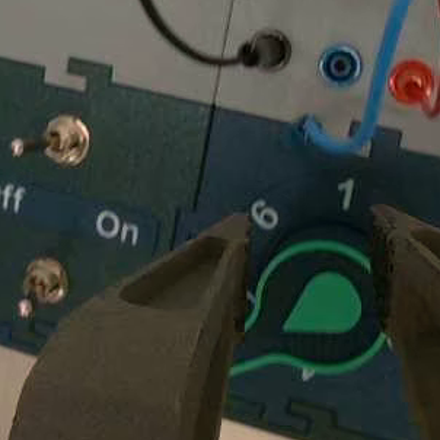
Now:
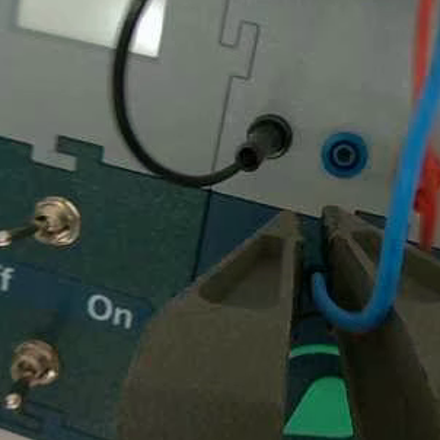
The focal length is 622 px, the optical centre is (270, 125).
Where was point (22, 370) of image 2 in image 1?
[33, 285]
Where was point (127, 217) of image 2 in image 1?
[135, 134]
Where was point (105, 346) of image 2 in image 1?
[112, 262]
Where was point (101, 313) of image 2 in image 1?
[109, 230]
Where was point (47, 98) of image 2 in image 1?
[59, 21]
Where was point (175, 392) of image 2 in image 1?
on the gripper
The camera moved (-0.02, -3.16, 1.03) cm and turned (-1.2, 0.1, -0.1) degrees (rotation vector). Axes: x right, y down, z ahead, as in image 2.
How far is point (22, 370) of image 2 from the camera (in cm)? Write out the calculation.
Same point in image 1: (33, 285)
Lens distortion: small
Without the rotation = (33, 285) rotated by (1.2, -0.1, 0.1) degrees = (33, 271)
Shift in y = 271 − 370 = -99 px
Pixels from centre = 271 − 125 = 146 px
Depth = (focal length × move down − pixels from centre × move ahead) ÷ shift = (622 × (-3.16) − 146 × 1.03) ÷ (-99) = (-1965.52 − 150.38) ÷ (-99) = -2115.9 ÷ (-99) = 21.4 cm
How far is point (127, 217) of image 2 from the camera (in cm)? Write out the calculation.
Same point in image 1: (135, 134)
Lens distortion: small
Without the rotation = (135, 134) rotated by (1.2, -0.1, 0.1) degrees = (134, 121)
Shift in y = 121 − 217 = -96 px
Pixels from centre = 121 − 125 = -4 px
Depth = (focal length × move down − pixels from centre × move ahead) ÷ shift = (622 × (-3.16) − (-4) × 1.03) ÷ (-96) = (-1965.52 − (-4.12)) ÷ (-96) = -1961.4 ÷ (-96) = 20.4 cm
